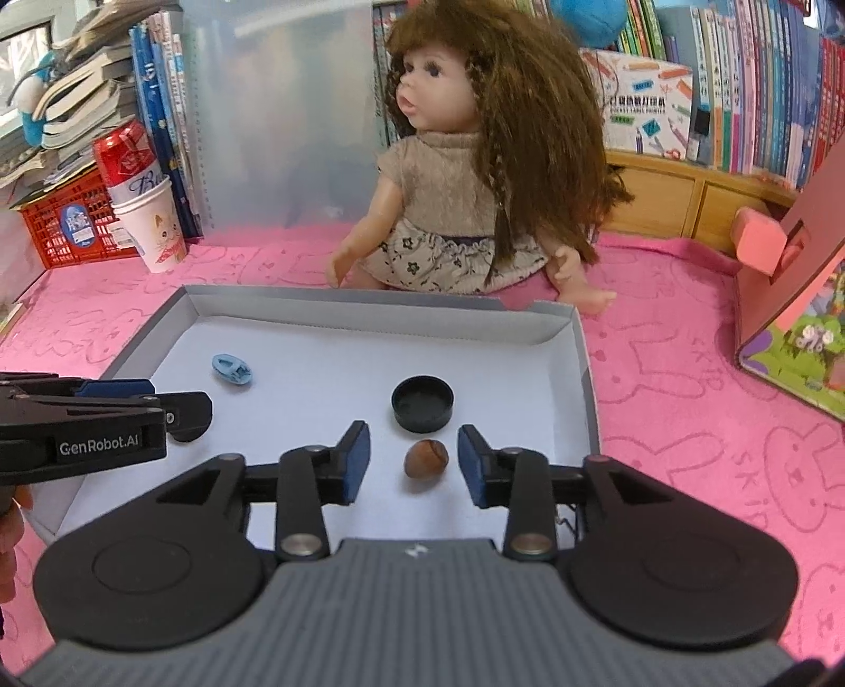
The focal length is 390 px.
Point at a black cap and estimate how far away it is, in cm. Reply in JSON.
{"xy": [424, 402], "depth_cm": 21.5}
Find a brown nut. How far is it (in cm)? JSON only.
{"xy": [426, 458], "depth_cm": 18.1}
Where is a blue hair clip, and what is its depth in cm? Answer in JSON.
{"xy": [231, 369], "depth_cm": 23.6}
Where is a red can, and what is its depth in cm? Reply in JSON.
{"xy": [128, 157], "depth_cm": 28.9}
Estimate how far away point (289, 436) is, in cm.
21.0
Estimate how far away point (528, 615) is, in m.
0.04
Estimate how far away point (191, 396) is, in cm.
17.4
